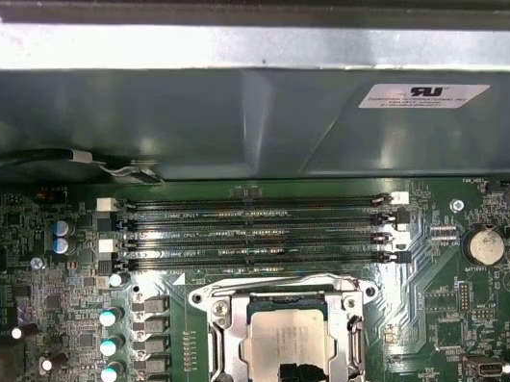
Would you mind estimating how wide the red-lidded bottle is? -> The camera can't see the red-lidded bottle from here.
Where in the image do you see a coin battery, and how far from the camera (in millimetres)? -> (487,243), 211 mm
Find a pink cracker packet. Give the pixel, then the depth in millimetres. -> No pink cracker packet in view, so I can't say.
